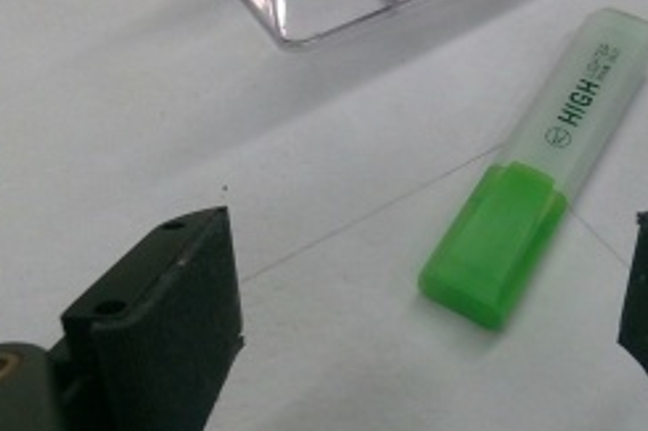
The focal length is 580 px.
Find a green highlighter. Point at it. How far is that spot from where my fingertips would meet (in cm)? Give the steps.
Where the fingertips would meet: at (419, 276), depth ~ 10.8 cm
Green highlighter: at (477, 268), depth ~ 14.3 cm
Forward = object depth - fingertip depth = 14.3 - 10.8 = 3.5 cm
Right of the fingertips ~ 1.6 cm
Down from the fingertips ~ -0.4 cm
Total distance = sqrt(forward**2 + right**2 + down**2) = sqrt(3.5**2 + 1.6**2 + (-0.4)**2) = 3.9 cm
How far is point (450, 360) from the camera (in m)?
0.141
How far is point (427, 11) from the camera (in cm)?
20.4
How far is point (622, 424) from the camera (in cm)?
13.4
